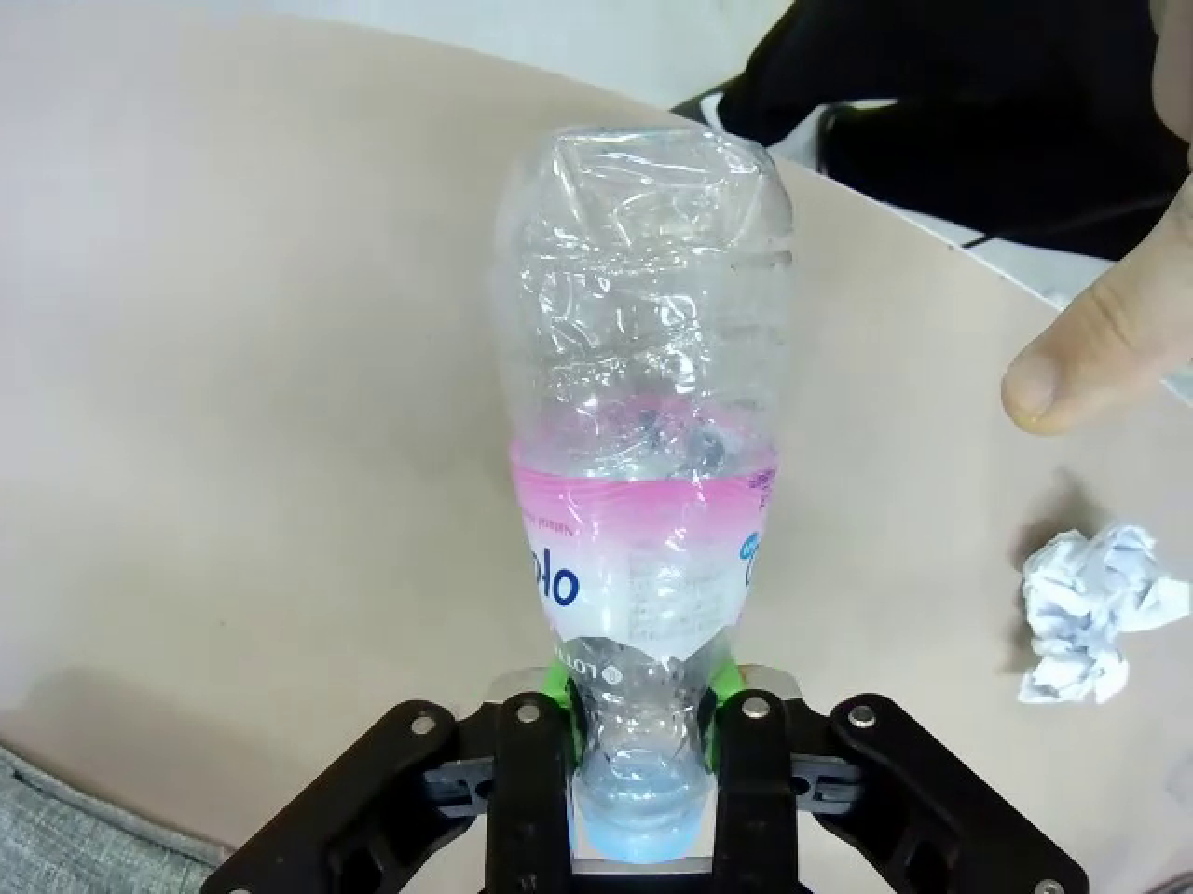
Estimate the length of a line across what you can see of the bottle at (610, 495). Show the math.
Actual size: about 4.2 cm
Edge pixels: (519, 497), (769, 492)
Size in pixels = sqrt((769 - 519)^2 + (497 - 492)^2) = 250 px
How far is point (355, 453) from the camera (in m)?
0.157
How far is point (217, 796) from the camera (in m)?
0.187
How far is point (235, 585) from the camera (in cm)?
16.4
